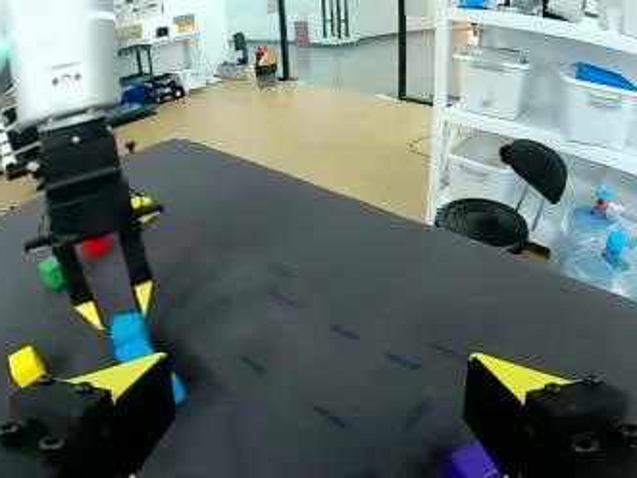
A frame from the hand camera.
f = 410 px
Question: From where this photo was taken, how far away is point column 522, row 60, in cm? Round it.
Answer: 127

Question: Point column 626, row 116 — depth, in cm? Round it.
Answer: 103

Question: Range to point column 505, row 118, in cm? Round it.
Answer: 139

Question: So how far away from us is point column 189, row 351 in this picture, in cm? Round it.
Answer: 37

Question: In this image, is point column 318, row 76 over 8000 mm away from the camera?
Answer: no

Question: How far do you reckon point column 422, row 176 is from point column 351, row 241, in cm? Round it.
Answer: 192

